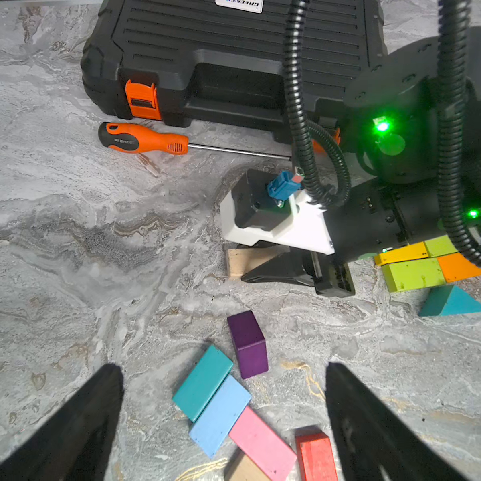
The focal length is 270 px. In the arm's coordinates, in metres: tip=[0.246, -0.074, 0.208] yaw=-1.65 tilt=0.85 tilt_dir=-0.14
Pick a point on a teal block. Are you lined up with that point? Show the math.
Teal block: at (203, 381)
Spot straight below the gripper: (211, 355)
Offset right in the picture ≈ -0.007 m
Offset up in the picture ≈ -0.022 m
Picture right, in the arm's axes = (cos(yaw), sin(yaw)) = (cos(-1.65), sin(-1.65)) = (-0.079, -0.997)
Picture up, in the arm's axes = (-sin(yaw), cos(yaw)) = (0.997, -0.079)
Move = offset right × picture right + offset up × picture up = -0.007 × (-0.079, -0.997) + (-0.022) × (0.997, -0.079) = (-0.021, 0.009) m
Target = tip + move = (0.246, -0.074) + (-0.021, 0.009) = (0.225, -0.065) m
Length of the move = √((-0.021)² + 0.009²) = 0.023 m
Lined up (within 0.02 m)? 0.023 ≥ 0.02, so no
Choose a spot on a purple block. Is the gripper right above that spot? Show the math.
Purple block: at (247, 343)
Spot straight below the gripper: (211, 355)
Offset right in the picture ≈ 0.035 m
Offset up in the picture ≈ 0.010 m
Picture right, in the arm's axes = (cos(yaw), sin(yaw)) = (cos(-1.65), sin(-1.65)) = (-0.079, -0.997)
Picture up, in the arm's axes = (-sin(yaw), cos(yaw)) = (0.997, -0.079)
Move = offset right × picture right + offset up × picture up = 0.035 × (-0.079, -0.997) + 0.010 × (0.997, -0.079) = (0.007, -0.036) m
Target = tip + move = (0.246, -0.074) + (0.007, -0.036) = (0.253, -0.110) m
Length of the move = √(0.007² + (-0.036)²) = 0.037 m
Lined up (within 0.02 m)? 0.037 ≥ 0.02, so no
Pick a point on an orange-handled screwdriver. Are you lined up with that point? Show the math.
Orange-handled screwdriver: at (143, 139)
Spot straight below the gripper: (211, 355)
Offset right in the picture ≈ -0.087 m
Offset up in the picture ≈ 0.228 m
Picture right, in the arm's axes = (cos(yaw), sin(yaw)) = (cos(-1.65), sin(-1.65)) = (-0.079, -0.997)
Picture up, in the arm's axes = (-sin(yaw), cos(yaw)) = (0.997, -0.079)
Move = offset right × picture right + offset up × picture up = -0.087 × (-0.079, -0.997) + 0.228 × (0.997, -0.079) = (0.234, 0.069) m
Target = tip + move = (0.246, -0.074) + (0.234, 0.069) = (0.480, -0.005) m
Length of the move = √(0.234² + 0.069²) = 0.244 m
Lined up (within 0.02 m)? 0.244 ≥ 0.02, so no
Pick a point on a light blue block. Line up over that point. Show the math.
Light blue block: at (219, 413)
Spot straight below the gripper: (211, 355)
Offset right in the picture ≈ 0.009 m
Offset up in the picture ≈ -0.047 m
Picture right, in the arm's axes = (cos(yaw), sin(yaw)) = (cos(-1.65), sin(-1.65)) = (-0.079, -0.997)
Picture up, in the arm's axes = (-sin(yaw), cos(yaw)) = (0.997, -0.079)
Move = offset right × picture right + offset up × picture up = 0.009 × (-0.079, -0.997) + (-0.047) × (0.997, -0.079) = (-0.048, -0.005) m
Target = tip + move = (0.246, -0.074) + (-0.048, -0.005) = (0.198, -0.079) m
Length of the move = √((-0.048)² + (-0.005)²) = 0.048 m
Lined up to begin with (within 0.02 m)? 0.048 ≥ 0.02, so no
